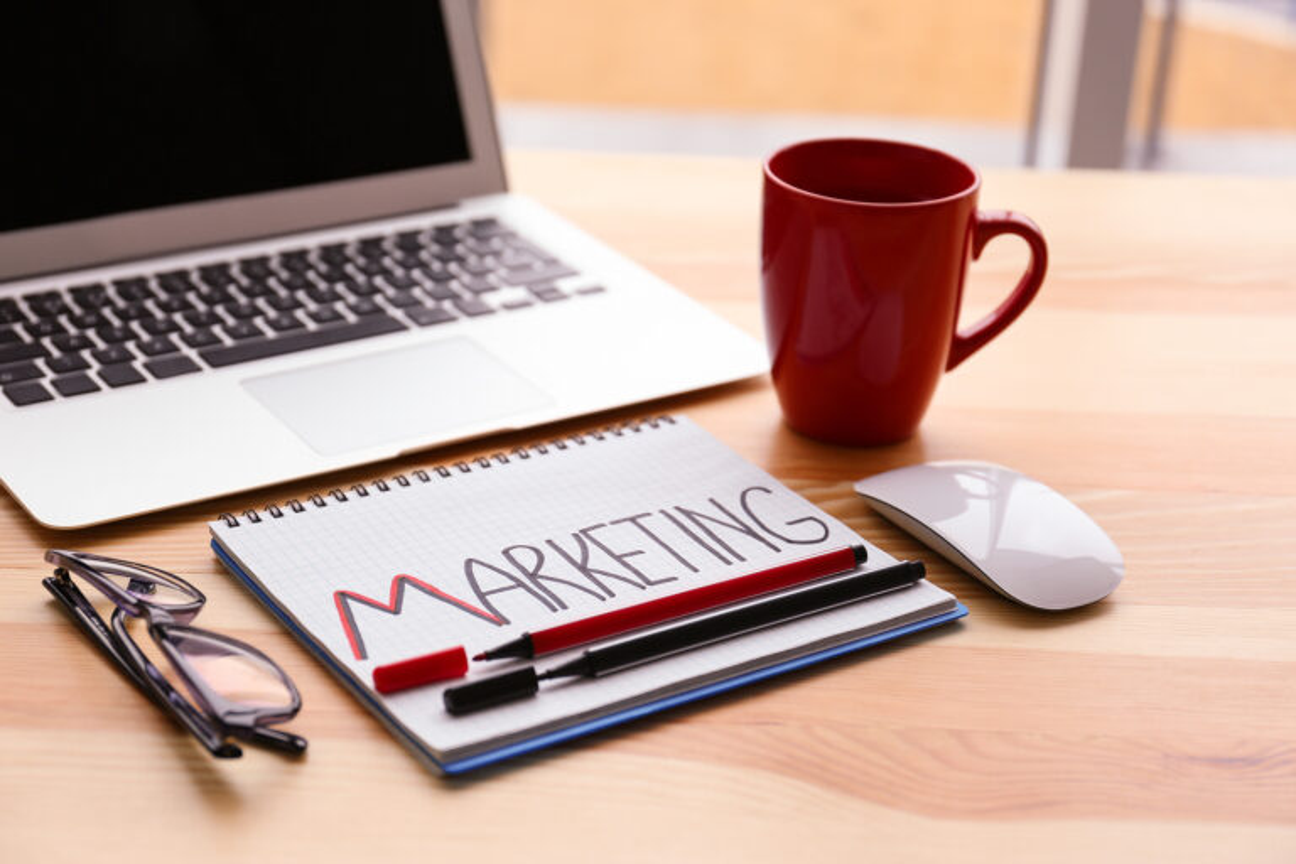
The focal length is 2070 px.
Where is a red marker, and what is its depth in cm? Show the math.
Location: (679, 603)
Edge pixels: (473, 657), (868, 552)
Apparent size = √((868 − 473)² + (657 − 552)²) = 409 px
True size ≈ 10.8 cm
Distance from the camera = focal length × true size ÷ apparent size = 2070 × 10.8 ÷ 409 = 54.7 cm
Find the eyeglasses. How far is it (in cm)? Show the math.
Location: (186, 653)
Edge pixels: (51, 549), (301, 751)
Apparent size = √((301 − 51)² + (751 − 549)²) = 321 px
True size ≈ 8.1 cm
Distance from the camera = focal length × true size ÷ apparent size = 2070 × 8.1 ÷ 321 = 52.2 cm
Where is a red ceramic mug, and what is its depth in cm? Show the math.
Location: (873, 280)
Edge pixels: (846, 442), (896, 142)
Apparent size = √((896 − 846)² + (442 − 142)²) = 304 px
True size ≈ 9.5 cm
Distance from the camera = focal length × true size ÷ apparent size = 2070 × 9.5 ÷ 304 = 64.7 cm
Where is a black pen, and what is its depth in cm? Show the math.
Location: (687, 635)
Edge pixels: (448, 706), (923, 567)
Apparent size = √((923 − 448)² + (706 − 567)²) = 495 px
True size ≈ 12.9 cm
Distance from the camera = focal length × true size ÷ apparent size = 2070 × 12.9 ÷ 495 = 53.9 cm
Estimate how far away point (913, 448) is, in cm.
66.6
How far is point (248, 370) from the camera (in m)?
0.676
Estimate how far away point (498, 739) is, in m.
0.504
